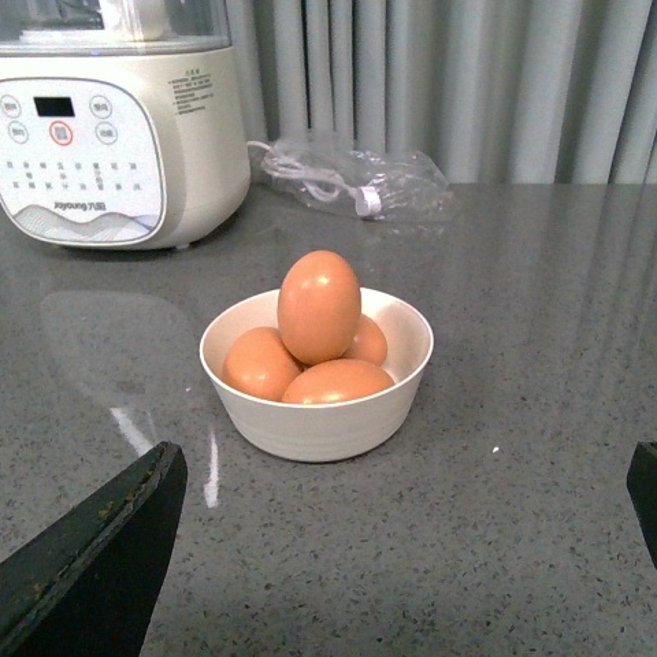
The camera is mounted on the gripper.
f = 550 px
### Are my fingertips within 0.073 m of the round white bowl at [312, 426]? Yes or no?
No

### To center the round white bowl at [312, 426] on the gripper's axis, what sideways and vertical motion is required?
0.026 m to the left and 0.083 m down

